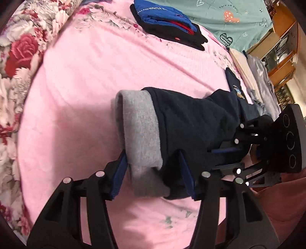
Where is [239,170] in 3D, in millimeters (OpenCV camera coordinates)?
(122, 69, 122)

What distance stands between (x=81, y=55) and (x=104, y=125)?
147mm

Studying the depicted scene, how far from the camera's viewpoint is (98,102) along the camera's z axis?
149 millimetres

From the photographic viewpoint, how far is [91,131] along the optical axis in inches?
5.13

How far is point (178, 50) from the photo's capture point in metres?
0.30

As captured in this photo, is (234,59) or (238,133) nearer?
(238,133)

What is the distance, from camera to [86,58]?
16.4 cm

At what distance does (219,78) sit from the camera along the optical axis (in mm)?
358

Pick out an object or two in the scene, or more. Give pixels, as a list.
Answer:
- pants (191,122)

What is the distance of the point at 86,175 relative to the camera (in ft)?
0.35

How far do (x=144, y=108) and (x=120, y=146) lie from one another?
0.172ft

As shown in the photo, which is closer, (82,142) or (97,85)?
(82,142)

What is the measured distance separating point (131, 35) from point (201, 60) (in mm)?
246

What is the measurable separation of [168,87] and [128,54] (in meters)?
0.11

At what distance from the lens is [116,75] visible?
17.9 centimetres

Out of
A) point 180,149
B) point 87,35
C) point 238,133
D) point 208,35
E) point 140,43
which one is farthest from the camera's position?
point 208,35

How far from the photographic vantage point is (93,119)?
0.450 ft

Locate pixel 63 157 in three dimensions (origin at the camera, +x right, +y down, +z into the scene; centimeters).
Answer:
(-10.3, 4.1, 10.2)
